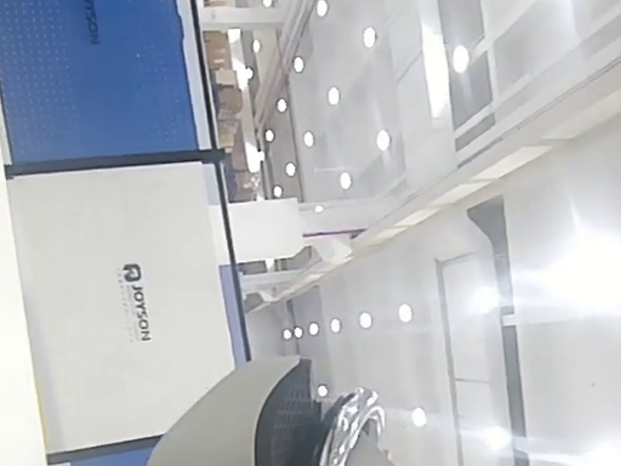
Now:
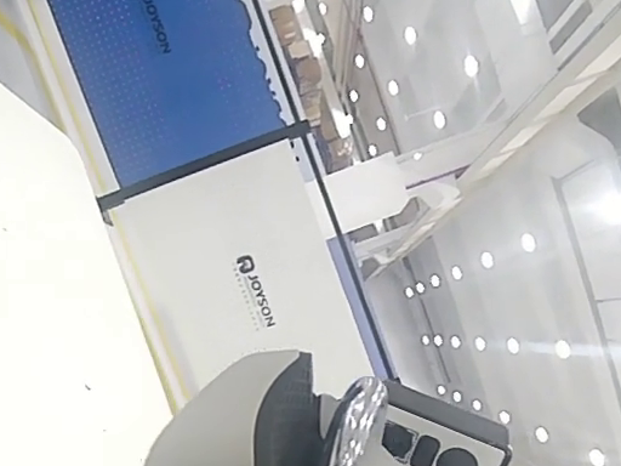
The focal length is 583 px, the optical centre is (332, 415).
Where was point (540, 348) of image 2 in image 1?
[399, 413]
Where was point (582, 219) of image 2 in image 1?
[455, 302]
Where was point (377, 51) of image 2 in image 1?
[300, 101]
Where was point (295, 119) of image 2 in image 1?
[211, 144]
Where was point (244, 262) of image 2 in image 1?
[130, 270]
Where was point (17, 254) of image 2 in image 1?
out of view
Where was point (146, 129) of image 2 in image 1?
[54, 111]
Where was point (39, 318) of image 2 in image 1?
out of view
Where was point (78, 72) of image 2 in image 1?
out of view
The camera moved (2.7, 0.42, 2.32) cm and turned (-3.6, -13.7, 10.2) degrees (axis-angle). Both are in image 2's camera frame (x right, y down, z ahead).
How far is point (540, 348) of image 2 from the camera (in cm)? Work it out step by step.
Same point in image 1: (399, 413)
Lens distortion: small
Corrected for the turn = (399, 413) rotated by (3.6, 13.7, -10.2) degrees = (542, 350)
Shift in x = 542 - 540 = 2 px, too small to triangulate
Depth ~ 647.5 cm
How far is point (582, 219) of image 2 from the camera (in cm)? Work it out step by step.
Same point in image 1: (455, 302)
Lens distortion: small
Corrected for the turn = (455, 302) rotated by (3.6, 13.7, -10.2) degrees = (586, 217)
Shift in x = 586 - 582 = 4 px, too small to triangulate
Depth ~ 529.1 cm
